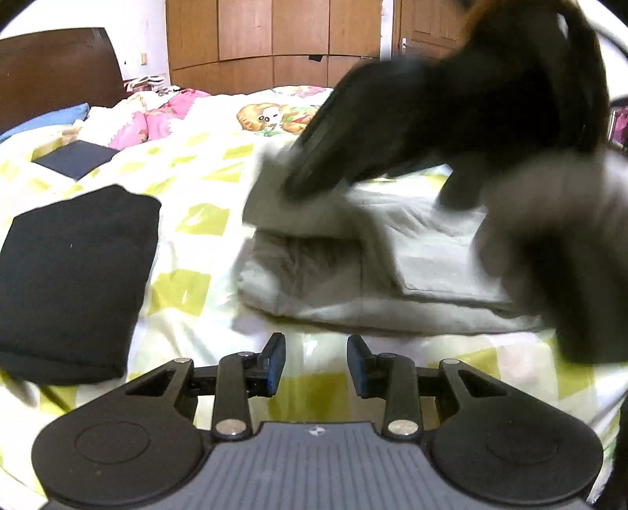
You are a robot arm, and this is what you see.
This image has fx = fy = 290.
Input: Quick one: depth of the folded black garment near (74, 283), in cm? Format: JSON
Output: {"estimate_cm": 18.7}
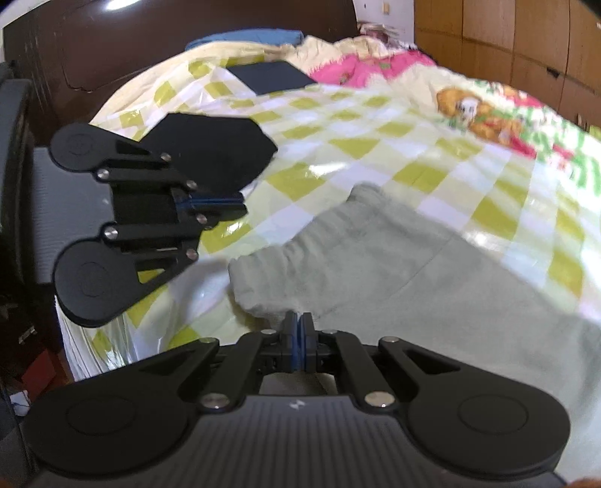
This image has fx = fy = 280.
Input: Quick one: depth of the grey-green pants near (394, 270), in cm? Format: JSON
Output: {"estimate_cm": 21.9}
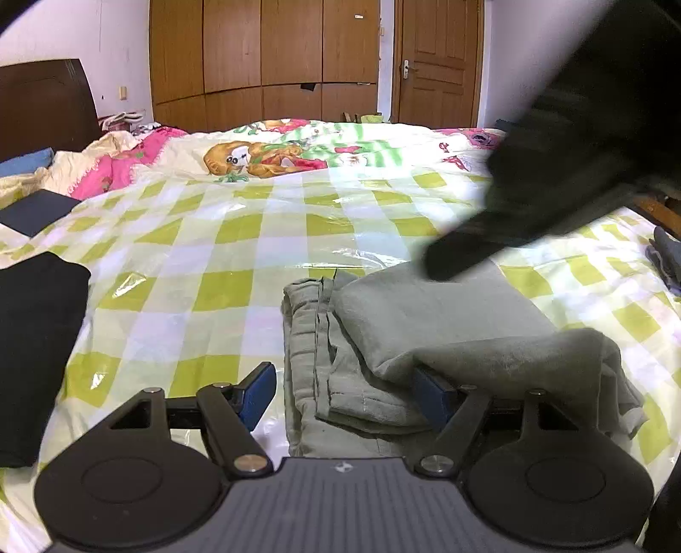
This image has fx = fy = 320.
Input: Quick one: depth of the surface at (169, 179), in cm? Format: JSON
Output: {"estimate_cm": 54.3}
